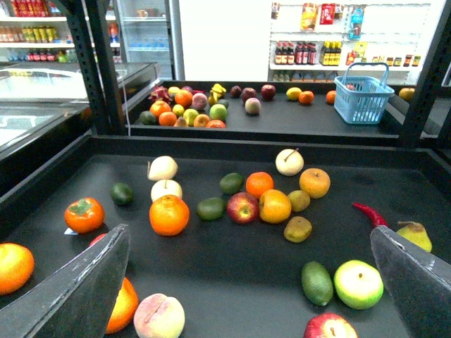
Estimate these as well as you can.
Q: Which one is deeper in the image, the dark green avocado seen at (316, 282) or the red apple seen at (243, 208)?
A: The red apple.
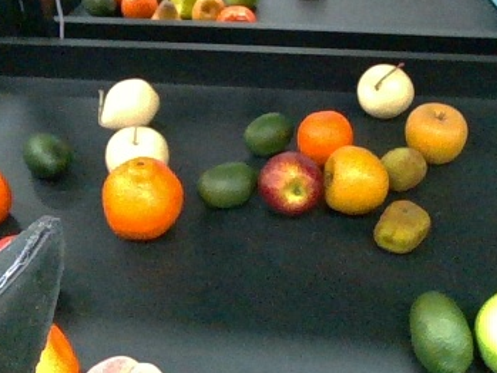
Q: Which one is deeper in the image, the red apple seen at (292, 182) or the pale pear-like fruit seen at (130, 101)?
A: The pale pear-like fruit.
